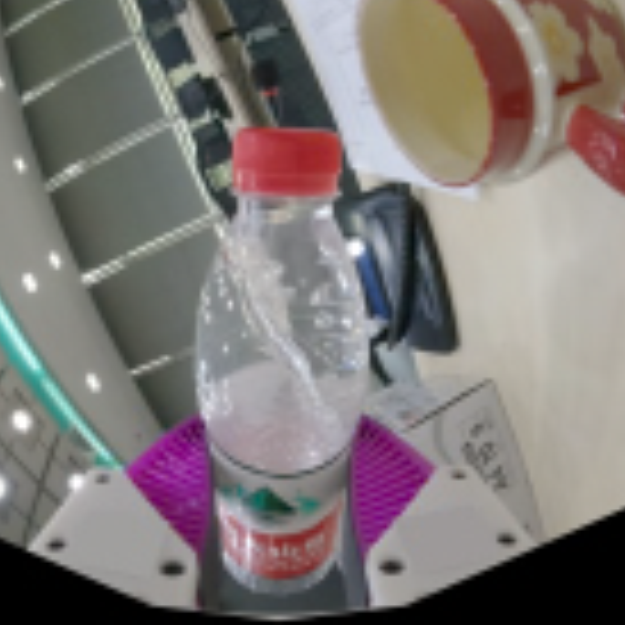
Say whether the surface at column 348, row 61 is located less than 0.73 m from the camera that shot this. yes
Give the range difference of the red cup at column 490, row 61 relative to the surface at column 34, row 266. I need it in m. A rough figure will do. -3.3
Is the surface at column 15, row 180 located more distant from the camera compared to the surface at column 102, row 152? no
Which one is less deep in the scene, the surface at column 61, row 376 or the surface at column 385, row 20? surface at column 385, row 20
